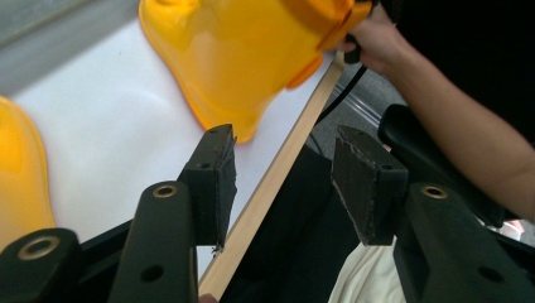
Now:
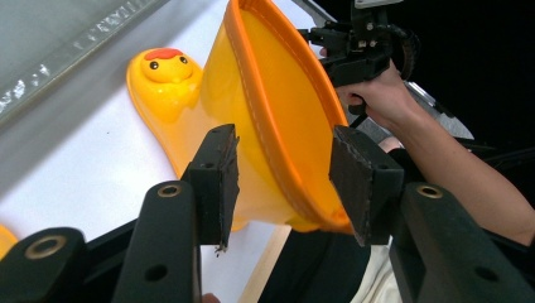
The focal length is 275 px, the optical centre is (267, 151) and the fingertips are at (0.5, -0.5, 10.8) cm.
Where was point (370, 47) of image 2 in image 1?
out of view
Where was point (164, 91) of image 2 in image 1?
[173, 11]
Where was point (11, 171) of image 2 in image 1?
[31, 70]
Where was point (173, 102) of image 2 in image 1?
[180, 21]
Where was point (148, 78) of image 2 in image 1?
[157, 2]
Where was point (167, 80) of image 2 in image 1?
[175, 2]
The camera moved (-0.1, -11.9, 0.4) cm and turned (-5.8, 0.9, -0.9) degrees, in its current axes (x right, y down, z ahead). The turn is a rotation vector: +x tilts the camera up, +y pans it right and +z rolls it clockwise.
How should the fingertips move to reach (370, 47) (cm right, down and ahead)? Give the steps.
Match in image 1: out of view, so can't triangulate
Depth by eye ≈ 30.3 cm
Right of the camera ≈ 11.4 cm
Down from the camera ≈ -11.6 cm
Offset = (right, down, depth) - fingertips = (11.4, -11.6, 30.3) - (0.5, -0.5, 10.8) = (10.9, -11.1, 19.5) cm
Is that point where the fingertips would close? no
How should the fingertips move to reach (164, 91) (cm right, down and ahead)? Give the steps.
Match in image 1: (173, 11)
Lens distortion: small
Corrected for the turn = (173, 11) rotated by (5.8, -0.9, 0.9) degrees = (165, -29)
Disparity in y = -29 - 91 = -120 px
Pixels from centre = -29 - 151 = -180 px
Depth = (focal length · move down - pixels from centre · move ahead) / disparity = (275 · (-11.9) - (-180) · 0.4) / (-120) = (-3272.5 - (-72)) / (-120) = -3200.5 / (-120) = 26.7 cm
Right of the camera = (x - centre x) · depth / focal length = (164 - 267) · 26.7 / 275 = -10.0 cm
Down from the camera = (y - centre y) · depth / focal length = (91 - 151) · 26.7 / 275 = -5.8 cm
Offset = (right, down, depth) - fingertips = (-10.0, -5.8, 26.7) - (0.5, -0.5, 10.8) = (-10.5, -5.3, 15.9) cm
Is that point where the fingertips would close? no
